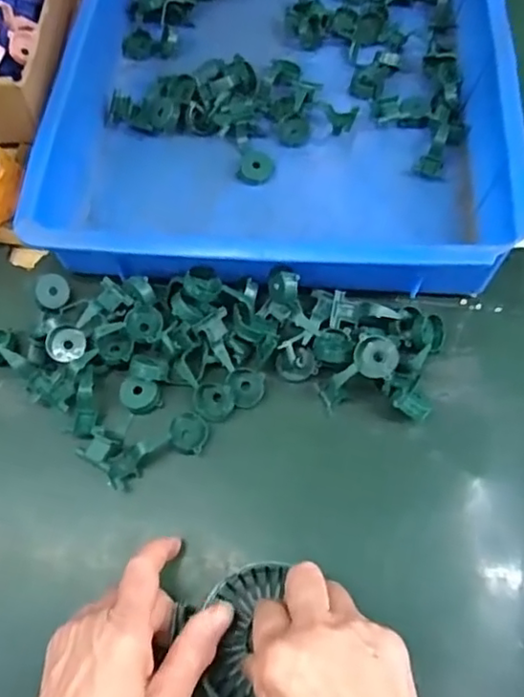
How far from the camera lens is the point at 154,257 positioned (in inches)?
17.96

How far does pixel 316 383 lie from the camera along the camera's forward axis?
45.0cm

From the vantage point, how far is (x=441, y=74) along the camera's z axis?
1.822 feet

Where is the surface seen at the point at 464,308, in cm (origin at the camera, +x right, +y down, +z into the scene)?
(15.7, -3.1, 47.8)

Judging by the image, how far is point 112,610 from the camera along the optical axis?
33.4 cm

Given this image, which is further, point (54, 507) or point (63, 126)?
point (63, 126)

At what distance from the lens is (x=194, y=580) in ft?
1.36

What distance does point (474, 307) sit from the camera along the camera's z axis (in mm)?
477

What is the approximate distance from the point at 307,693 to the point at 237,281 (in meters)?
0.29

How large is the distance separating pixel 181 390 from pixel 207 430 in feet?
0.13

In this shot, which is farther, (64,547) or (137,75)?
(137,75)

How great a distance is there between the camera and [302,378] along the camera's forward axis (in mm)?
453

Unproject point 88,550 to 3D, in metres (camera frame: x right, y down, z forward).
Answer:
(-0.121, 0.140, 0.417)

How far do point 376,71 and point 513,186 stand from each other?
196mm

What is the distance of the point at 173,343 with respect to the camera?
44.4cm

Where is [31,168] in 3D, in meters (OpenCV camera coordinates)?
(-0.179, -0.140, 0.454)

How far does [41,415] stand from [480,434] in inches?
12.49

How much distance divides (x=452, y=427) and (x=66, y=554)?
0.28 metres

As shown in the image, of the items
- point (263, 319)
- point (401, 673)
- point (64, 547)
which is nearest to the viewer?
point (401, 673)

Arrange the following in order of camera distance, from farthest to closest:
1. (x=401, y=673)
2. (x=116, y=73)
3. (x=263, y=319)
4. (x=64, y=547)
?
(x=116, y=73)
(x=263, y=319)
(x=64, y=547)
(x=401, y=673)

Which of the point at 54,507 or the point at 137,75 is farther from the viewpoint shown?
the point at 137,75

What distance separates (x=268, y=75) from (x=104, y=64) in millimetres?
153

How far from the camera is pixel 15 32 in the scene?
52.2 centimetres
